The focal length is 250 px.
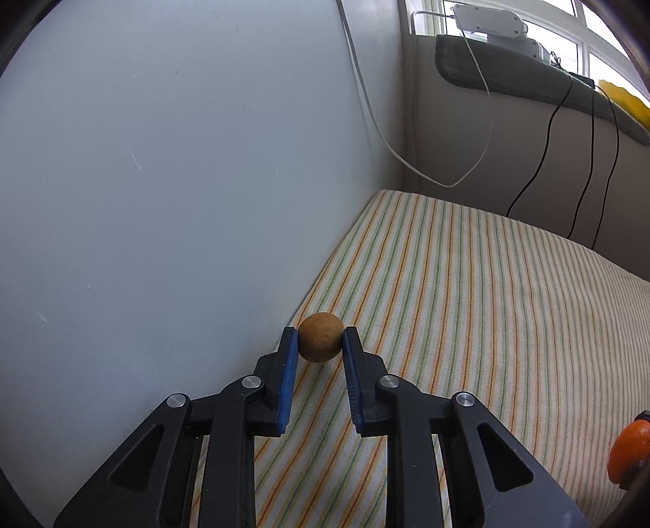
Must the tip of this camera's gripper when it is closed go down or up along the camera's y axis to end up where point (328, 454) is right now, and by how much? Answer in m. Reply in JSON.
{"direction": "down", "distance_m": 0.053}

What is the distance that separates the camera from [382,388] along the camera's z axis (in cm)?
7.3

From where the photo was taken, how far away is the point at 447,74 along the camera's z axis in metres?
0.23

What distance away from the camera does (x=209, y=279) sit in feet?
0.29

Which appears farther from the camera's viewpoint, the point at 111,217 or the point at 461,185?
the point at 461,185

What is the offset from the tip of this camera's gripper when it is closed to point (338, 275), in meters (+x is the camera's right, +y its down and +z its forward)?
(0.013, -0.030, 0.043)

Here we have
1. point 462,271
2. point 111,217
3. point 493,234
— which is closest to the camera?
point 111,217

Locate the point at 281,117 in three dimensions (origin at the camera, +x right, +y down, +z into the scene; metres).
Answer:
(-0.018, -0.070, 0.099)

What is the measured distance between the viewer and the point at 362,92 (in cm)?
16.5

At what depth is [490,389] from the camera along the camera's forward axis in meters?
0.10

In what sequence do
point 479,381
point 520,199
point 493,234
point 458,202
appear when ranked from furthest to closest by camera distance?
1. point 458,202
2. point 520,199
3. point 493,234
4. point 479,381

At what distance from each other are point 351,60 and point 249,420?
216 mm

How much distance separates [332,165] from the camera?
154 mm

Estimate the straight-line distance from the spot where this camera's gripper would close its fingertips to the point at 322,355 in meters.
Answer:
0.02

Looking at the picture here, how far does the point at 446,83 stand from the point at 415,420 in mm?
393

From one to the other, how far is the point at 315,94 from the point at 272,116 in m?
0.04

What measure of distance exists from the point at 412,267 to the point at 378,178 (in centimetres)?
12.5

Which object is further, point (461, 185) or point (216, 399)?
point (461, 185)

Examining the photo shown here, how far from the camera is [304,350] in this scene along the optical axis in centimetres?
11.7

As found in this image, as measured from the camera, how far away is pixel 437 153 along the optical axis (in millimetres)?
331

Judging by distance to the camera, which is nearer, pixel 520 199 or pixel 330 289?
pixel 330 289

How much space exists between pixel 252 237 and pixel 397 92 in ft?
0.96

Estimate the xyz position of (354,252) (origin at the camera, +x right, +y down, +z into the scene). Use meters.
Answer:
(0.026, -0.013, 0.187)

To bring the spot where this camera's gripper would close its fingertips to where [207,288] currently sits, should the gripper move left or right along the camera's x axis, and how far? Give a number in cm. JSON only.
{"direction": "left", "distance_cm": 4.3}

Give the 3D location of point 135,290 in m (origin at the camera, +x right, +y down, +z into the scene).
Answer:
(-0.057, 0.006, 0.061)

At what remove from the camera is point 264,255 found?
11.8 centimetres

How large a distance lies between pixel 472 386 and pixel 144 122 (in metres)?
0.18
